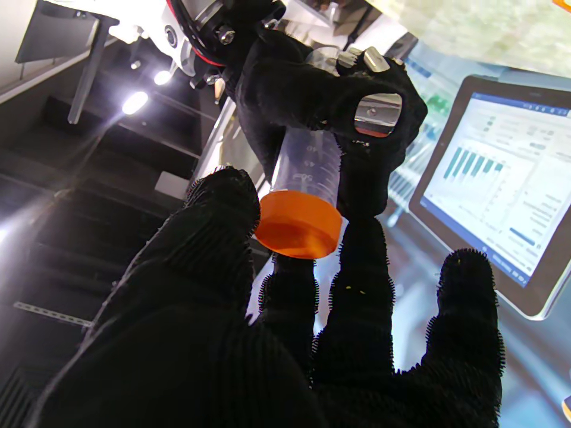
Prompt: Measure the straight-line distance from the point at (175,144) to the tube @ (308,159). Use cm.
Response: ~494.7cm

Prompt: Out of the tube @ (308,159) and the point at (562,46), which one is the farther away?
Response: The point at (562,46) lies farther out.

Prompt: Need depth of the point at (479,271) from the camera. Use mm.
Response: The point at (479,271) sits about 124mm away.

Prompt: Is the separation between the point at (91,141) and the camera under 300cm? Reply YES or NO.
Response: NO

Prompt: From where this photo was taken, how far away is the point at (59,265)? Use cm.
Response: I'd estimate 312.8cm.

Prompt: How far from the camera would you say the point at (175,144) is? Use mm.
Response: Around 4710mm.

